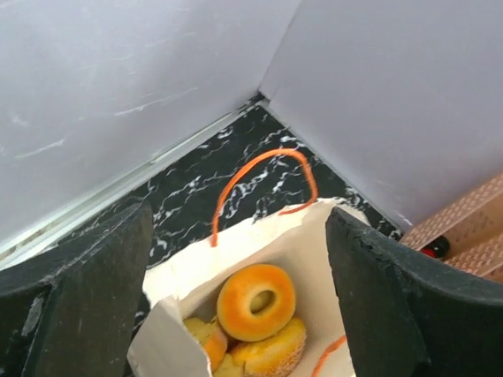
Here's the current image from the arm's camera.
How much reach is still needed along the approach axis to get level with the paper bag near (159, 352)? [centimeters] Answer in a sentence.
The gripper's remaining advance to be level with the paper bag near (159, 352) is 1.1 centimeters.

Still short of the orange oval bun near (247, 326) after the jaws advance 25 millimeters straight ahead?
Yes.

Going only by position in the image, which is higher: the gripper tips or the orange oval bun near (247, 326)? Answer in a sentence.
The gripper tips are higher in the image.

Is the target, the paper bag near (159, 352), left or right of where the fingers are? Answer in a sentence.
The side of the gripper that the paper bag near (159, 352) is on is the left.

